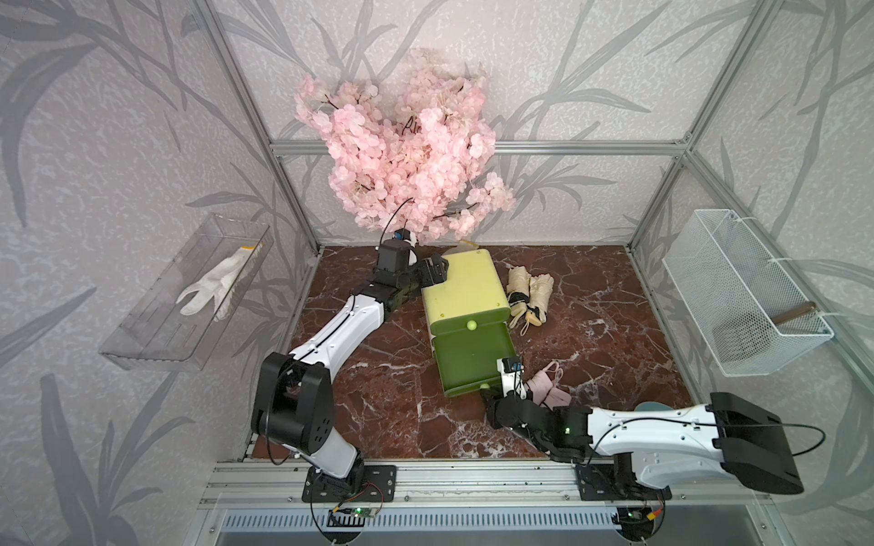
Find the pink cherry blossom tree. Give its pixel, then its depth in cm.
(419, 161), 71.3 cm
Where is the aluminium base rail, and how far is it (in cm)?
(415, 484), 76.5 cm
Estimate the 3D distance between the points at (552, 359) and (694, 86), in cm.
80.3
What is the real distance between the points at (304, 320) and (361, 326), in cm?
56.9
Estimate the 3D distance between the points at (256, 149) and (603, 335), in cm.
112.7
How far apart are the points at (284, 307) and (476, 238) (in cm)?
69.6
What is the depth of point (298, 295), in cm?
114.7
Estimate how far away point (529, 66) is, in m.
0.82
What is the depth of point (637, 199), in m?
1.12
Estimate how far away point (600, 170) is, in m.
1.05
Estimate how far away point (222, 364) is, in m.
0.81
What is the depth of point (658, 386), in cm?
90.4
